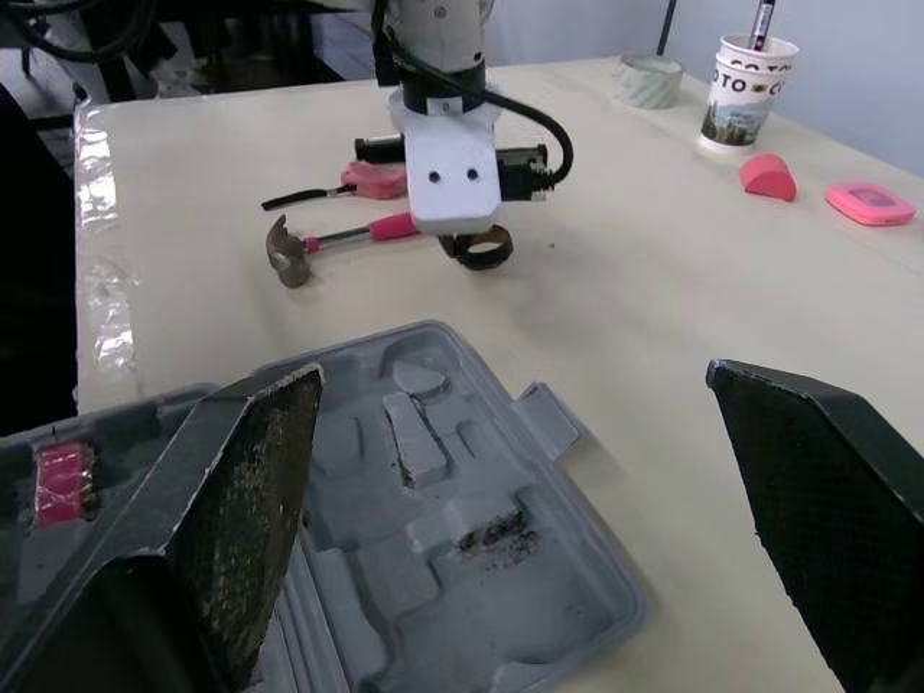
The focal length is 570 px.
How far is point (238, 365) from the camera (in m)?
0.331
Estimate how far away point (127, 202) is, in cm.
46.9
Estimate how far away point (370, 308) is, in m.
0.369
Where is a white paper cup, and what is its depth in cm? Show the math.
Pixel: (748, 98)
Opposite edges: (731, 153), (751, 72)
Apparent size = √((751 − 731)² + (153 − 72)²) = 83 px
Physical size ≈ 7.9 cm
Distance = focal length × physical size / apparent size = 570 × 7.9 / 83 = 54.3 cm
